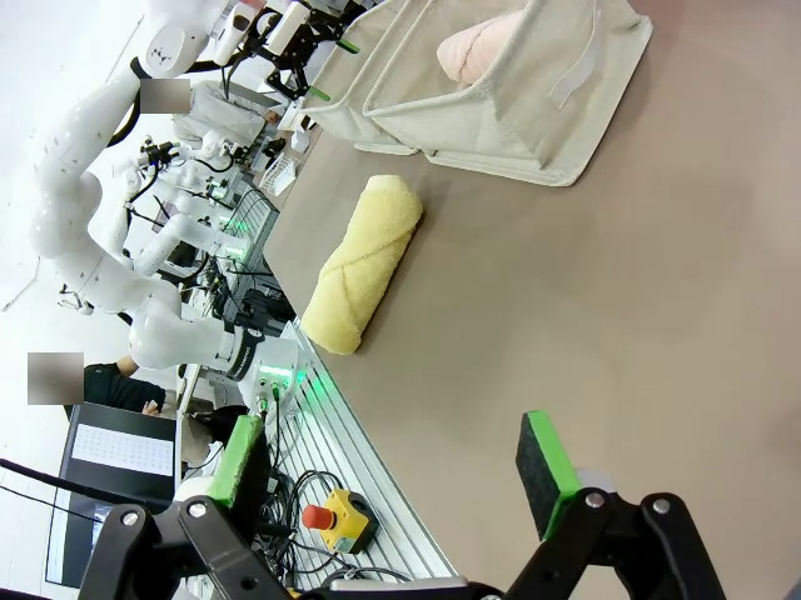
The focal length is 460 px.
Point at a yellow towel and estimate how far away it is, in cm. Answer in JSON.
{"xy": [363, 263], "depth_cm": 52.7}
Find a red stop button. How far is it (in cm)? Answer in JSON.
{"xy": [339, 520], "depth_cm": 62.5}
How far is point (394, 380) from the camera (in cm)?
48.4
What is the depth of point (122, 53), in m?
3.574
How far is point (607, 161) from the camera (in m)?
0.346
